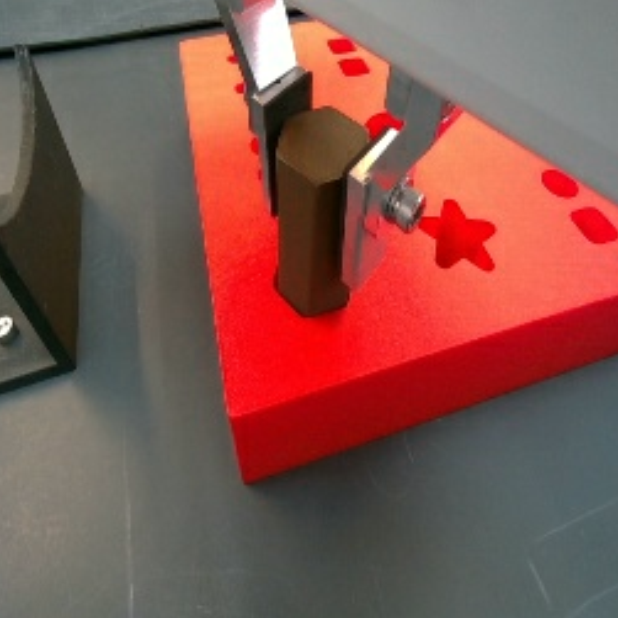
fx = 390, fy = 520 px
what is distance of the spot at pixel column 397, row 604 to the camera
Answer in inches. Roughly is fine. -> It's 6 inches away.
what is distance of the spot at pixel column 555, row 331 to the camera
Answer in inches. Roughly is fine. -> It's 7 inches away.
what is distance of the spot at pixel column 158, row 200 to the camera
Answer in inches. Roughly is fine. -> It's 10 inches away.
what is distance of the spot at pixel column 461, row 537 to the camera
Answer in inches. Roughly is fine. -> It's 6 inches away.
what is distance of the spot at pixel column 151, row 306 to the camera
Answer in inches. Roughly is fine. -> It's 9 inches away.
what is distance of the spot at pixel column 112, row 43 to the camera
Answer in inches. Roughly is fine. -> It's 15 inches away.
